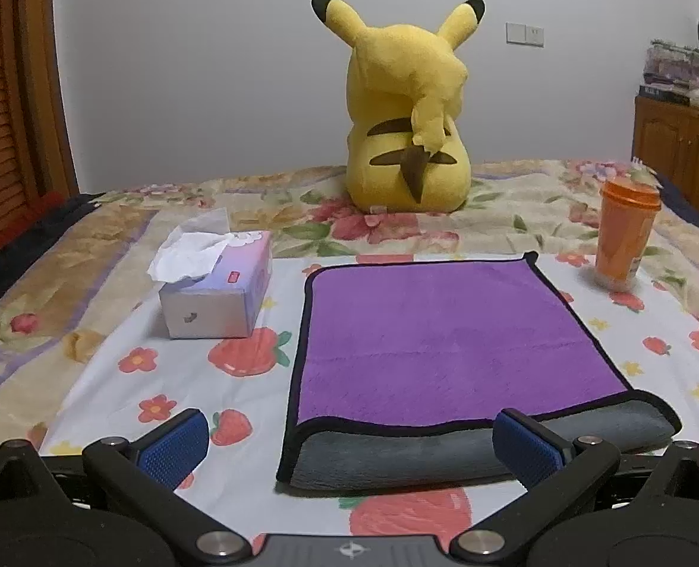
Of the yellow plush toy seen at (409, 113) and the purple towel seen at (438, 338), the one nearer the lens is the purple towel.
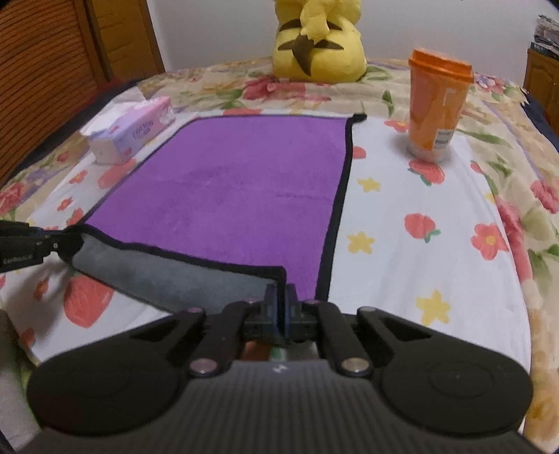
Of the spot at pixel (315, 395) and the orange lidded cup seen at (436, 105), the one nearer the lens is the spot at pixel (315, 395).
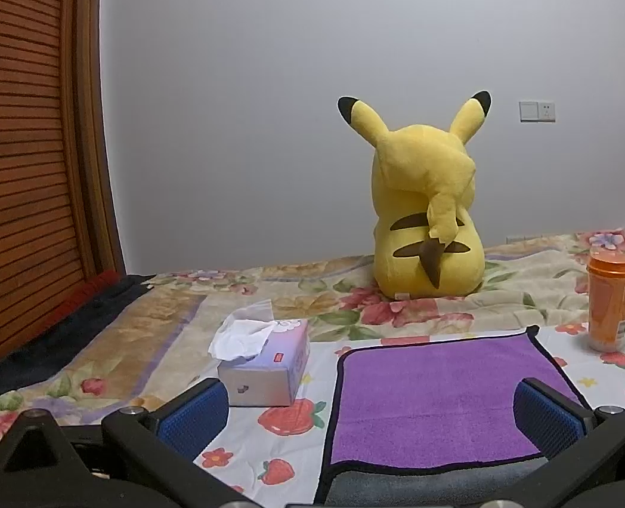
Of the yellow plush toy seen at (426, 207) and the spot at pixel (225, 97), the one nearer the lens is the yellow plush toy seen at (426, 207).
